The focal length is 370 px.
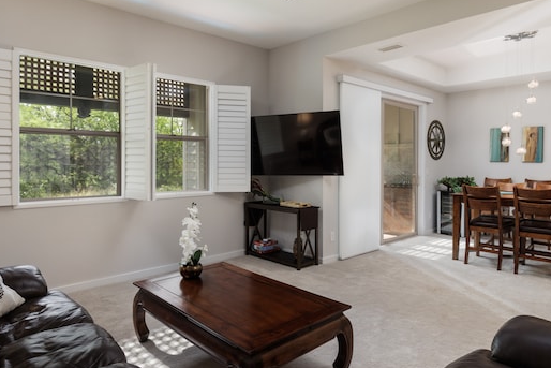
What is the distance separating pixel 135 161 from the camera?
3882mm

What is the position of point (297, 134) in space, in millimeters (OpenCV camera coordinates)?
(276, -619, 4679)

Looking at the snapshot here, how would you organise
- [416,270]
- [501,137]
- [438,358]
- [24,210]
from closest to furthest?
[438,358], [24,210], [416,270], [501,137]

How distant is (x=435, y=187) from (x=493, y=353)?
18.8ft

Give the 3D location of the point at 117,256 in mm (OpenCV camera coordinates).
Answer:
(-1678, 773, 4001)

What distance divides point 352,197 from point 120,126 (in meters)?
3.01

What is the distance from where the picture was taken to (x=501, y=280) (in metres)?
4.03

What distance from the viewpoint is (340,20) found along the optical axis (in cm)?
423

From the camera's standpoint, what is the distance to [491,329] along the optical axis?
285 centimetres

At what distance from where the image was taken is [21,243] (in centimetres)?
343

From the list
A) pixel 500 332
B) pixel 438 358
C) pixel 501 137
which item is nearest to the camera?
pixel 500 332

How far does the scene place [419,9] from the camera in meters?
3.73

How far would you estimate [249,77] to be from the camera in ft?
16.9

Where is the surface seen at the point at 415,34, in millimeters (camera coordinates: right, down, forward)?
(1460, -1555, 3874)

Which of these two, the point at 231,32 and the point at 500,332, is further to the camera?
the point at 231,32

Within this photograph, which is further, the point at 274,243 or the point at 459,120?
the point at 459,120

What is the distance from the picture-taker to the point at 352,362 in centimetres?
241

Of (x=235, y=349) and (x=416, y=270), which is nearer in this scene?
(x=235, y=349)

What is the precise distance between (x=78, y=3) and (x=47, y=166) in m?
1.63

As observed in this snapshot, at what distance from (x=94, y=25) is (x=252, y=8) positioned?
161cm

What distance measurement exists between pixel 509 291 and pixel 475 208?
48.5 inches

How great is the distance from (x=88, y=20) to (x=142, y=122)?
114 cm

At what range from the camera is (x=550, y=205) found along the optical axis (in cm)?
400
